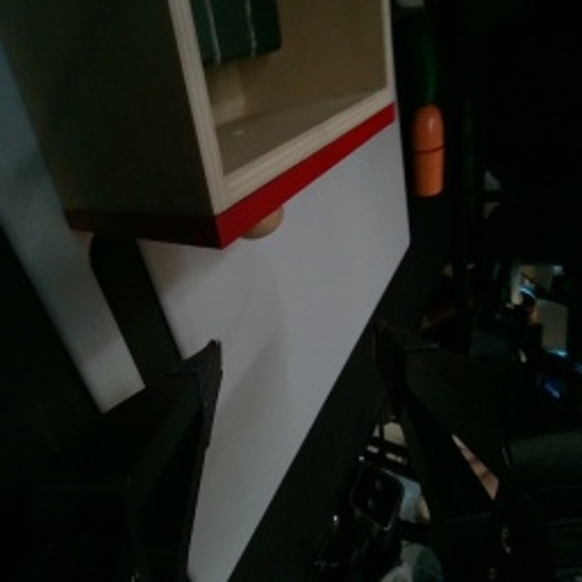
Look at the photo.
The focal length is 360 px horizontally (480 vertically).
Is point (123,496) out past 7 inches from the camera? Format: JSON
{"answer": false}
